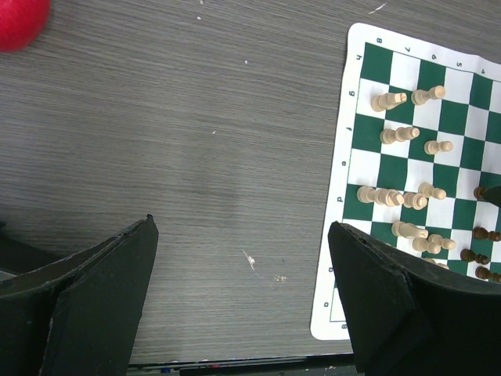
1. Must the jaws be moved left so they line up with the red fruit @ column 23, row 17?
yes
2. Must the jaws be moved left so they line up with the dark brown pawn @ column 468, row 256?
no
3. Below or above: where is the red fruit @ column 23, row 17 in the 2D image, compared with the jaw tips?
above
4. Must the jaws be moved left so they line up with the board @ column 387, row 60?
no
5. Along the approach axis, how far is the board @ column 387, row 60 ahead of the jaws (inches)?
about 9.1 in
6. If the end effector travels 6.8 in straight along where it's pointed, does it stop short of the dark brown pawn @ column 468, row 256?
no
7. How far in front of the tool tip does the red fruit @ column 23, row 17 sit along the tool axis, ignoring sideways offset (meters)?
about 0.130 m
